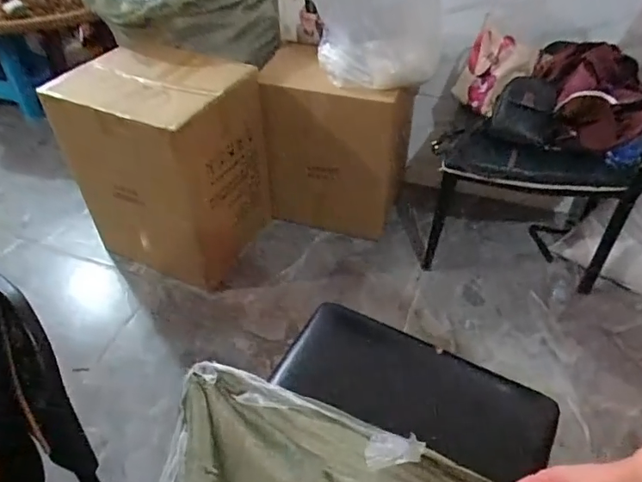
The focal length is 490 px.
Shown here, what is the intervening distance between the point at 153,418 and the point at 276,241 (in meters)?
0.768

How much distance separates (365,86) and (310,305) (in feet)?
2.479

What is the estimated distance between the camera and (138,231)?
1652mm

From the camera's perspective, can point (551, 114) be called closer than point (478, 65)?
Yes

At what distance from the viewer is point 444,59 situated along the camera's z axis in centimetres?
199.7

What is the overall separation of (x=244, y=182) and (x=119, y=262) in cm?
61.1

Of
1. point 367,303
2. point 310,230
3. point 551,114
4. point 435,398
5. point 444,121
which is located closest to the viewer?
point 435,398

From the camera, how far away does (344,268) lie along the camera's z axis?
1.923 meters

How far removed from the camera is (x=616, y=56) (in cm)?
147.3

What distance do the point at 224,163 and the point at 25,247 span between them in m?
0.952

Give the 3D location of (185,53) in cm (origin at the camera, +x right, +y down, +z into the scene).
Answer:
(-46.0, -63.5, 165.7)

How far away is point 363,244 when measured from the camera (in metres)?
1.948

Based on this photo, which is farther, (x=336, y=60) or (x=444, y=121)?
(x=444, y=121)

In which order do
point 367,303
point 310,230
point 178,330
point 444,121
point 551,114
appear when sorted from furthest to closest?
point 444,121 > point 310,230 > point 367,303 > point 178,330 > point 551,114

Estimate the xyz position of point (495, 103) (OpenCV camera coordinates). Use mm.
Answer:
(541, -426, 1517)

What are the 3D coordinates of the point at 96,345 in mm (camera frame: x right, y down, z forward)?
(-684, 319, 1491)

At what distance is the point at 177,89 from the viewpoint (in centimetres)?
141.5

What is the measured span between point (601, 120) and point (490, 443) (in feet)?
3.168

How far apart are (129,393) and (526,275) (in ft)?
4.632

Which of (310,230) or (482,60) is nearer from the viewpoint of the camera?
(482,60)

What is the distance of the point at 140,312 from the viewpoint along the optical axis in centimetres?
160.8

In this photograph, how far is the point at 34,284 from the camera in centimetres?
172.4

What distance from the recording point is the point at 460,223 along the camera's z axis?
2169mm
